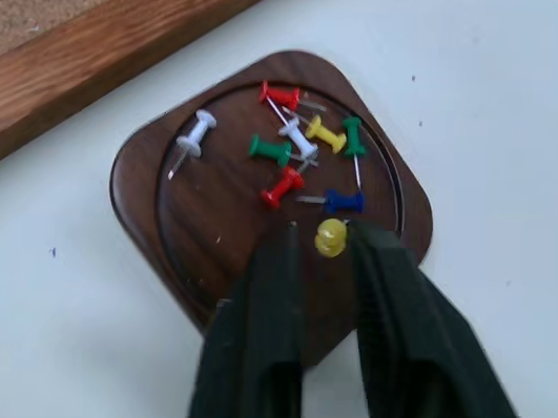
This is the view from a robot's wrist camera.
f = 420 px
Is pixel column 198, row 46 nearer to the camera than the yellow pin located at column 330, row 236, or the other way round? the yellow pin located at column 330, row 236
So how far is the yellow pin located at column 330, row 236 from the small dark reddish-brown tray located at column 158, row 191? 5.2cm
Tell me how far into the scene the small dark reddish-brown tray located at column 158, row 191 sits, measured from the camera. 12.2cm
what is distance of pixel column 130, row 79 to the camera 13.6cm
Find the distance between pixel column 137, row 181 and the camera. 12.0cm
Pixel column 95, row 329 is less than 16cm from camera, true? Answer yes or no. yes
